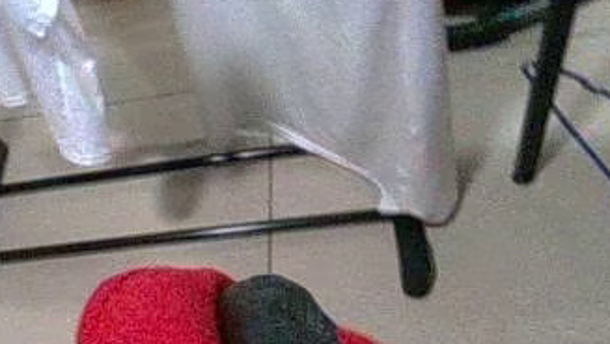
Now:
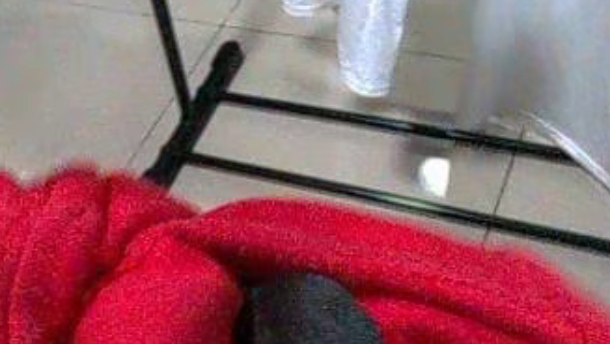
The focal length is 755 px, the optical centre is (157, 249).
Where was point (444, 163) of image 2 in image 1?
[211, 187]
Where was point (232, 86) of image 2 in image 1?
[5, 178]
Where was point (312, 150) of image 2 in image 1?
[95, 214]
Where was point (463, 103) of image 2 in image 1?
[207, 128]
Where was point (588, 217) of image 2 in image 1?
[346, 195]
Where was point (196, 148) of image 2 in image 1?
out of view
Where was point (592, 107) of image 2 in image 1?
[307, 102]
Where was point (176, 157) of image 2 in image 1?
out of view
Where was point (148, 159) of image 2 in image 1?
out of view
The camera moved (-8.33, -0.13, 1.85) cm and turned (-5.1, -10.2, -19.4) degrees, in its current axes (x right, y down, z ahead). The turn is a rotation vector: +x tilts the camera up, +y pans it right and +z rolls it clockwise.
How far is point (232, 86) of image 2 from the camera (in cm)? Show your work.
Match in image 1: (5, 178)
Lens distortion: small
Corrected for the turn = (5, 178) rotated by (5.1, 10.2, 19.4) degrees = (181, 88)
Disparity in x = 181 − 232 = -51 px
Pixels from centre = 181 − 157 = 24 px
Depth = (focal length × move right − pixels from centre × move ahead) / disparity = (755 × (-8.33) − 24 × 1.85) / (-51) = (-6289.15 − 44.4) / (-51) = -6333.55 / (-51) = 124.2 cm
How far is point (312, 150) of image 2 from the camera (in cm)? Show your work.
Match in image 1: (95, 214)
Lens distortion: small
Corrected for the turn = (95, 214) rotated by (5.1, 10.2, 19.4) degrees = (254, 151)
Disparity in x = 254 − 312 = -58 px
Pixels from centre = 254 − 157 = 97 px
Depth = (focal length × move right − pixels from centre × move ahead) / disparity = (755 × (-8.33) − 97 × 1.85) / (-58) = (-6289.15 − 179.45) / (-58) = -6468.6 / (-58) = 111.5 cm
